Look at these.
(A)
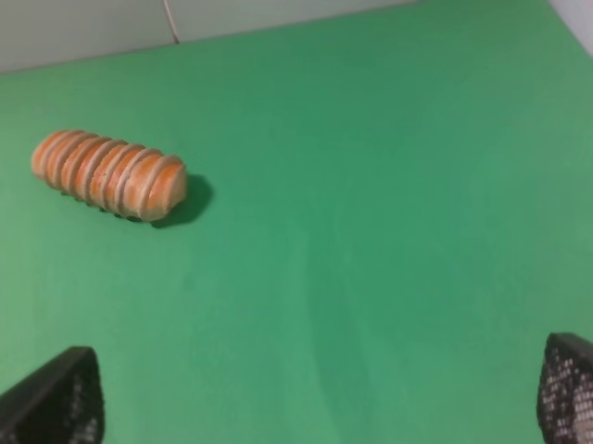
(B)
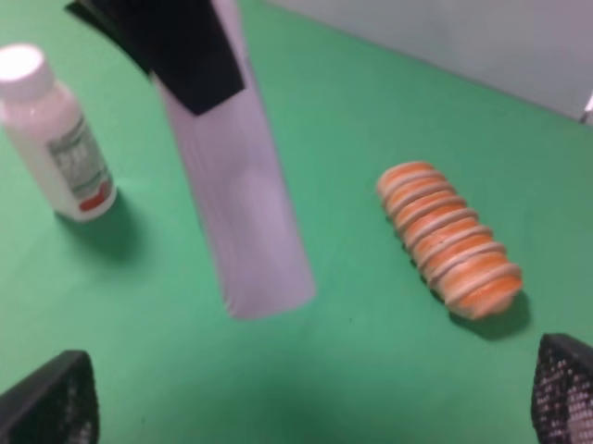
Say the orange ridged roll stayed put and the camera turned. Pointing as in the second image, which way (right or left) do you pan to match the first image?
right
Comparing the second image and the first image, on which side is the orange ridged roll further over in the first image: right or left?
left
